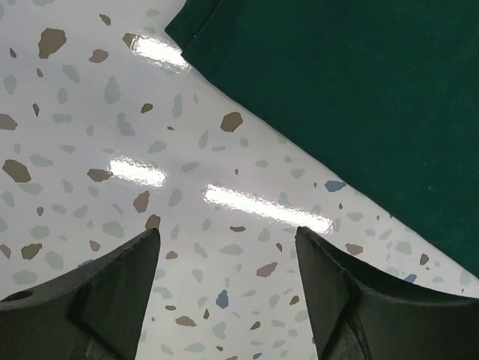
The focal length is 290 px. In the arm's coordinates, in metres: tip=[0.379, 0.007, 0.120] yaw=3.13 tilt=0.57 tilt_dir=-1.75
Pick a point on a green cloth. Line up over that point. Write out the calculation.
Green cloth: pixel (368, 82)
Spot straight below the gripper: (219, 176)
Error right in the picture ≈ 0.123 m
Error up in the picture ≈ 0.077 m
Picture right, in the arm's axes = (cos(yaw), sin(yaw)) = (cos(3.13), sin(3.13)) = (-1.000, 0.012)
Picture up, in the arm's axes = (-sin(yaw), cos(yaw)) = (-0.012, -1.000)
Move = error right × picture right + error up × picture up = 0.123 × (-1.000, 0.012) + 0.077 × (-0.012, -1.000) = (-0.124, -0.076) m
Target = tip + move = (0.379, 0.007) + (-0.124, -0.076) = (0.255, -0.069) m
Length of the move = √((-0.124)² + (-0.076)²) = 0.145 m
Already lined up (within 0.02 m)? 0.145 ≥ 0.02, so no
